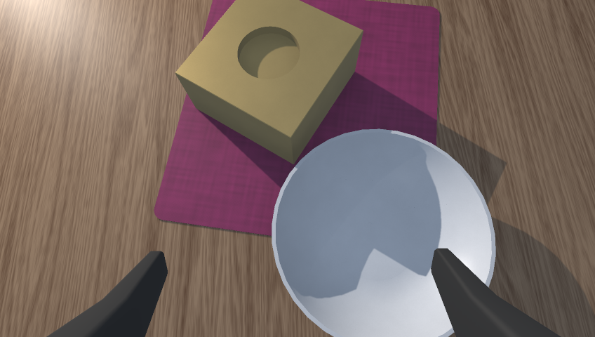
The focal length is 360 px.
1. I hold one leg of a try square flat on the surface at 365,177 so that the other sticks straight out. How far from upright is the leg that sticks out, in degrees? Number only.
29
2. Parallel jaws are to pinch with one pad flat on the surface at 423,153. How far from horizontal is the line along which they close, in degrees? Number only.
35
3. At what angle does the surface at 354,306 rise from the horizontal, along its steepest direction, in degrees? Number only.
36
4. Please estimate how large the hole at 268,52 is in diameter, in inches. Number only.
2.1
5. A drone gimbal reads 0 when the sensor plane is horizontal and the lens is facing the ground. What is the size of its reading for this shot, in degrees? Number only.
19
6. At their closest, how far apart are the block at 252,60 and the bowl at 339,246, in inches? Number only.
0.5
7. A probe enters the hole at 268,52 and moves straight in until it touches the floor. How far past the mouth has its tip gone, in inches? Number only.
0.4
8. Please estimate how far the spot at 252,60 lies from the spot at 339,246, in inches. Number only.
7.1
